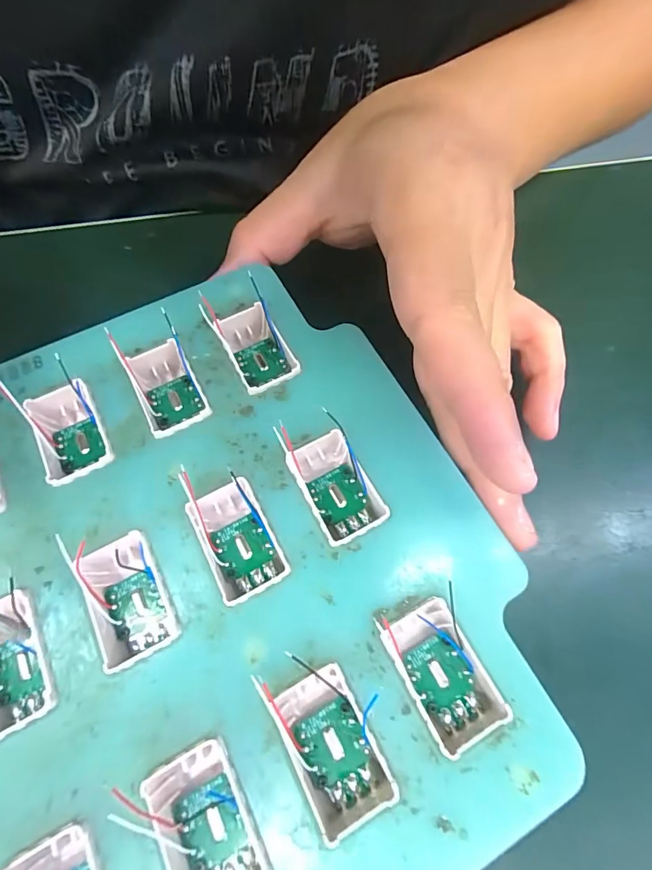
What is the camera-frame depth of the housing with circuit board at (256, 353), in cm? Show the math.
Opposite edges: (236, 312), (276, 385)
True size across the line of sight ≈ 2.9 cm
Size in pixels = √((276 − 236)² + (385 − 312)²) = 83 px
Focal length ≈ 420 px
Distance from the camera = focal length × true size ÷ size in pixels = 420 × 2.9 ÷ 83 = 14.7 cm
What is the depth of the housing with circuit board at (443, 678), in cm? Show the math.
Opposite edges: (382, 615), (463, 754)
True size across the line of sight ≈ 4.2 cm
Size in pixels = √((463 − 382)² + (754 − 615)²) = 161 px
Distance from the camera = focal length × true size ÷ size in pixels = 420 × 4.2 ÷ 161 = 11.0 cm
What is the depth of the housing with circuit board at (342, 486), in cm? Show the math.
Opposite edges: (286, 439), (344, 544)
True size across the line of sight ≈ 3.7 cm
Size in pixels = √((344 − 286)² + (544 − 439)²) = 120 px
Distance from the camera = focal length × true size ÷ size in pixels = 420 × 3.7 ÷ 120 = 12.9 cm
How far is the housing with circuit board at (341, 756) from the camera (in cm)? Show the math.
Opposite edges: (296, 682), (363, 825)
True size across the line of sight ≈ 3.9 cm
Size in pixels = √((363 − 296)² + (825 − 682)²) = 158 px
Distance from the camera = focal length × true size ÷ size in pixels = 420 × 3.9 ÷ 158 = 10.4 cm
